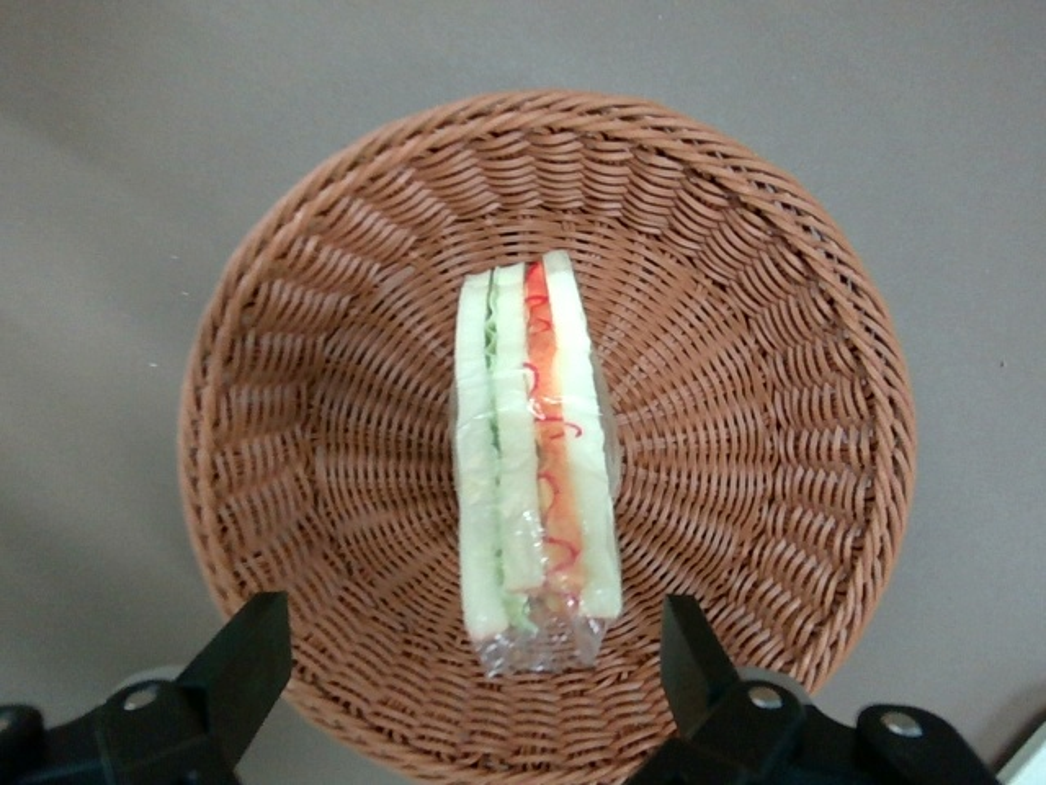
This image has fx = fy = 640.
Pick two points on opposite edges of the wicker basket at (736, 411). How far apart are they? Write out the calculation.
Physical size ≈ 28.9 cm
Edge pixels: (211, 590), (870, 282)
Apparent size = √((870 − 211)² + (590 − 282)²) = 727 px
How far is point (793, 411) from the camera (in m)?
0.277
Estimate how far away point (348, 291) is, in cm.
28.1
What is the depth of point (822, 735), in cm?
10.1
